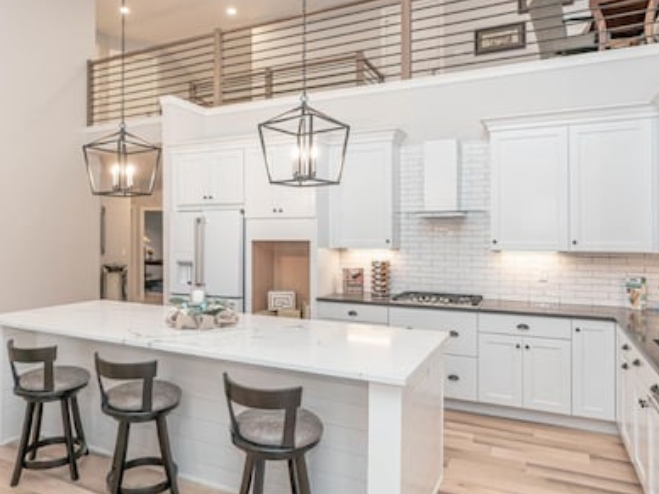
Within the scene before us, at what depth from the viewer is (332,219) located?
5116mm

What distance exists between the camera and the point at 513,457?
368 centimetres

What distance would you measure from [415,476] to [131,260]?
827 centimetres

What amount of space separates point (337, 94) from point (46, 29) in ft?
13.8

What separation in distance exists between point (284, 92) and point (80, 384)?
5.69 m

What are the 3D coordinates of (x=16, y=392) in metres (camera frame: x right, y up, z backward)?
(-1.91, -0.89, -3.02)

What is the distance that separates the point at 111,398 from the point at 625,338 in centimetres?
321

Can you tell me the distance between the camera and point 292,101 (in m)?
5.55

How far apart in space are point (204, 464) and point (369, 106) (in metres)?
3.75

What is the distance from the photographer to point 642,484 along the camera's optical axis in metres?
3.11

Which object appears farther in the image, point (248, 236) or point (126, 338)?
point (248, 236)

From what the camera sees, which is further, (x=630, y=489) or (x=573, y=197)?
(x=573, y=197)

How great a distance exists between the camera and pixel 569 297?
4.69 meters

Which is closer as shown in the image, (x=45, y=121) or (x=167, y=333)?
(x=167, y=333)

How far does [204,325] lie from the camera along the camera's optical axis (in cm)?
317

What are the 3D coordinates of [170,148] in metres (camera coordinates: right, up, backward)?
(-1.81, 1.12, -5.71)

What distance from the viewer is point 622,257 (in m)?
4.54

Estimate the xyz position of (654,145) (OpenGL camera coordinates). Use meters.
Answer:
(2.41, 0.77, -4.03)

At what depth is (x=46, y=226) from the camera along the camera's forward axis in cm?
667

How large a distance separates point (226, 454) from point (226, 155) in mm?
3251

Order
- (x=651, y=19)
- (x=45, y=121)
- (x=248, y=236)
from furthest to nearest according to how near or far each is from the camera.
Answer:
(x=45, y=121), (x=248, y=236), (x=651, y=19)

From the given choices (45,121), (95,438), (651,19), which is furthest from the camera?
(45,121)

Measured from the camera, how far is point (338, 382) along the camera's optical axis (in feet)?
9.07
